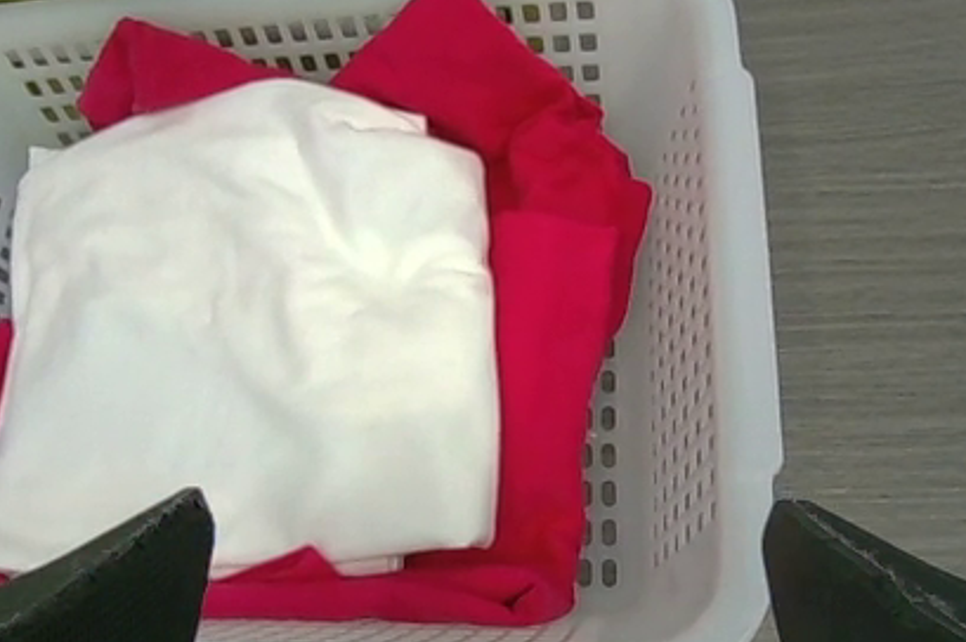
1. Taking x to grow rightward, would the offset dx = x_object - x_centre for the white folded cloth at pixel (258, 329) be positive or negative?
negative
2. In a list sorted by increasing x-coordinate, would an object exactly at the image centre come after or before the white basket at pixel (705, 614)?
before
